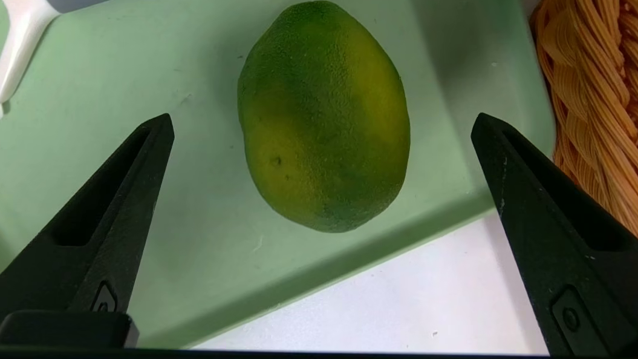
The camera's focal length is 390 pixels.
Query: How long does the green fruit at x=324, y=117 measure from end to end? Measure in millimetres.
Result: 82 millimetres
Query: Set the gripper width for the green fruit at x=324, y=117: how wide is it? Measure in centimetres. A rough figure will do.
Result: 6 centimetres
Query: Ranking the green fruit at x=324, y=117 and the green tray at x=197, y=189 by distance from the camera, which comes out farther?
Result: the green tray
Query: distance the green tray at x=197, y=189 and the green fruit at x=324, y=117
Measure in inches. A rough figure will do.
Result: 4 inches
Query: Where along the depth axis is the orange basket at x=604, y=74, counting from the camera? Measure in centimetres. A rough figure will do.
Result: 11 centimetres
